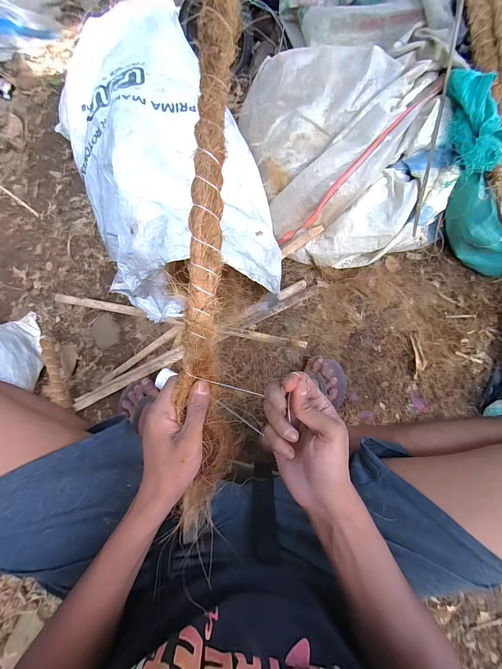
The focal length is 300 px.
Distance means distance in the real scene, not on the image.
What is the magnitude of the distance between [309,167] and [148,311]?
471 millimetres

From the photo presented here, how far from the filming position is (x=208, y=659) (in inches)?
9.65

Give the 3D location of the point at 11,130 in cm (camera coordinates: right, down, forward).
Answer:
(-76.5, -65.1, 94.7)

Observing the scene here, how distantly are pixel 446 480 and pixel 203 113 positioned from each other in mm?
505

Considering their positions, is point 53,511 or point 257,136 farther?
point 257,136

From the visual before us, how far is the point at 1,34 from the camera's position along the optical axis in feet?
3.324

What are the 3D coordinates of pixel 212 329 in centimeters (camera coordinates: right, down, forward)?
(-4.2, -0.5, 32.4)

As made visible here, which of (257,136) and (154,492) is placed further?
(257,136)

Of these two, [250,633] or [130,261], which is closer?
[250,633]

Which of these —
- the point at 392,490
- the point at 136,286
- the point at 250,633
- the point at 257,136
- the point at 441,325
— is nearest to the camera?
the point at 250,633

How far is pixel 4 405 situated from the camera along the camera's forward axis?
35.3 cm

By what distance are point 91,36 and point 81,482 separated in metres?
0.931

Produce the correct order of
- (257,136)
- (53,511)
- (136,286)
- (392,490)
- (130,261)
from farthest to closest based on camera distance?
(257,136) > (136,286) > (130,261) > (392,490) > (53,511)

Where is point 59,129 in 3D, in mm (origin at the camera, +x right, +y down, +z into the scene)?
(-561, -601, 870)

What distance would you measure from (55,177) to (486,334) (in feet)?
4.119

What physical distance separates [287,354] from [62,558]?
0.544 metres

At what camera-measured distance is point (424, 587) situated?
365 millimetres

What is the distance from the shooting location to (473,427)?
425 mm

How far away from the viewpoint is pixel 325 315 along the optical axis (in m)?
0.740

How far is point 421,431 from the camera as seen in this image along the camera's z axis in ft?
1.536

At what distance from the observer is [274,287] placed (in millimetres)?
576

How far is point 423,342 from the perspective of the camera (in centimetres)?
72.1

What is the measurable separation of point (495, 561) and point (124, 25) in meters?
1.182
